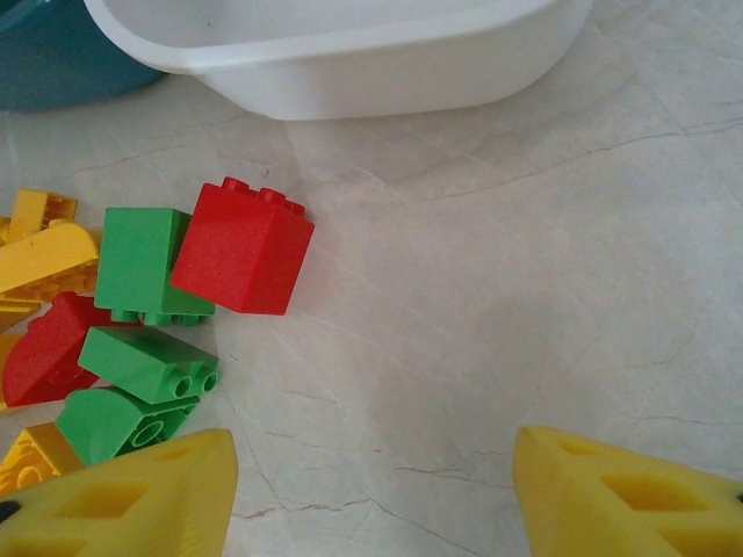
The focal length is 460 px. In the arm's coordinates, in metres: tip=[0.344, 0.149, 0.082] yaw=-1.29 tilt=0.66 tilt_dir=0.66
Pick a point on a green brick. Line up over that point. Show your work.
Green brick: pixel (139, 261)
Spot straight below the gripper: (428, 408)
Error right in the image ≈ -0.099 m
Error up in the image ≈ 0.054 m
Image right, in the arm's axes = (cos(yaw), sin(yaw)) = (cos(-1.29), sin(-1.29)) = (0.277, -0.961)
Image up, in the arm's axes = (-sin(yaw), cos(yaw)) = (0.961, 0.277)
Move = error right * image right + error up * image up = -0.099 * (0.277, -0.961) + 0.054 * (0.961, 0.277) = (0.024, 0.110) m
Goal = tip + move = (0.344, 0.149) + (0.024, 0.110) = (0.368, 0.259) m
Length of the move = sqrt(0.024^2 + 0.110^2) = 0.113 m
Lined up already (within 0.02 m)? 0.113 >= 0.02, so no
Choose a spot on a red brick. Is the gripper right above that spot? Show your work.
Red brick: pixel (244, 246)
Spot straight below the gripper: (428, 408)
Error right in the image ≈ -0.055 m
Error up in the image ≈ 0.055 m
Image right, in the arm's axes = (cos(yaw), sin(yaw)) = (cos(-1.29), sin(-1.29)) = (0.277, -0.961)
Image up, in the arm's axes = (-sin(yaw), cos(yaw)) = (0.961, 0.277)
Move = error right * image right + error up * image up = -0.055 * (0.277, -0.961) + 0.055 * (0.961, 0.277) = (0.038, 0.068) m
Goal = tip + move = (0.344, 0.149) + (0.038, 0.068) = (0.382, 0.217) m
Length of the move = sqrt(0.038^2 + 0.068^2) = 0.078 m
Lined up (within 0.02 m)? 0.078 >= 0.02, so no
